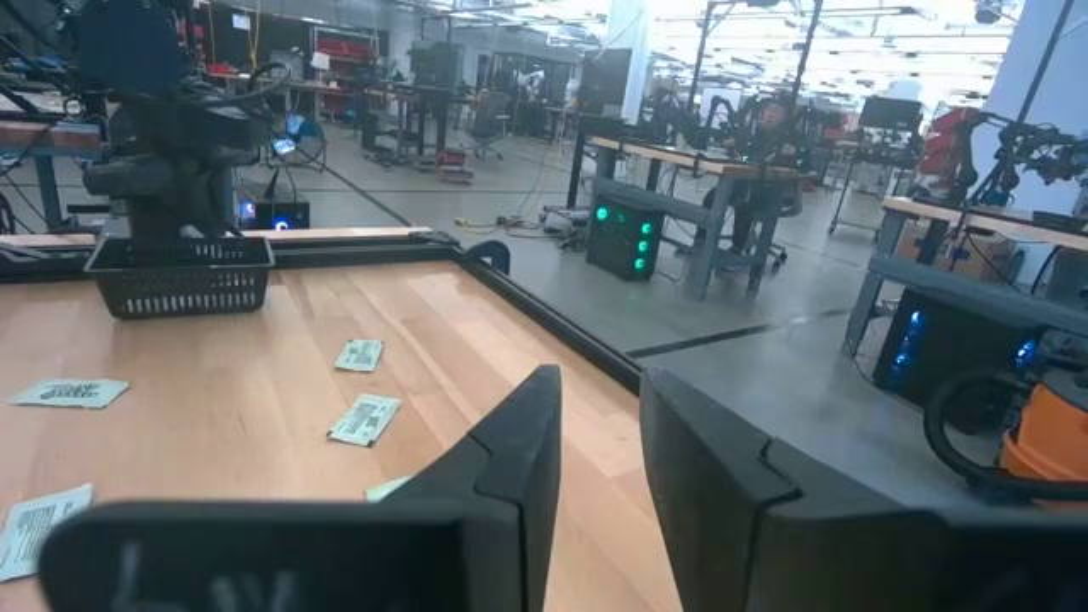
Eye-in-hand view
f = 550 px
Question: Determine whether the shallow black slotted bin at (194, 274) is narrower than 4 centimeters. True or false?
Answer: False

